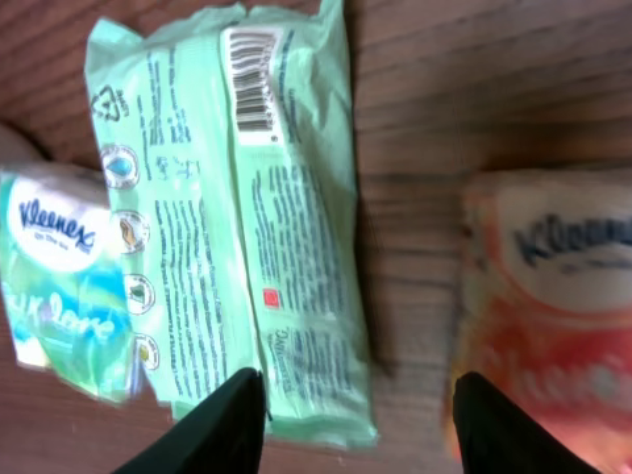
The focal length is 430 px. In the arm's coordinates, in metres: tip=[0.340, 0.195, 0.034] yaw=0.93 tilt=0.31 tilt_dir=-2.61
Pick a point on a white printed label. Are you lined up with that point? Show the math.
White printed label: pixel (602, 242)
Spot straight below the gripper: (402, 306)
Offset right in the picture ≈ 0.045 m
Offset up in the picture ≈ 0.035 m
Picture right, in the arm's axes = (cos(yaw), sin(yaw)) = (cos(0.93), sin(0.93)) = (0.598, 0.802)
Picture up, in the arm's axes = (-sin(yaw), cos(yaw)) = (-0.802, 0.598)
Move = offset right × picture right + offset up × picture up = 0.045 × (0.598, 0.802) + 0.035 × (-0.802, 0.598) = (-0.001, 0.057) m
Target = tip + move = (0.340, 0.195) + (-0.001, 0.057) = (0.339, 0.252) m
Length of the move = √((-0.001)² + 0.057²) = 0.057 m
Lined up (within 0.02 m)? 0.057 ≥ 0.02, so no
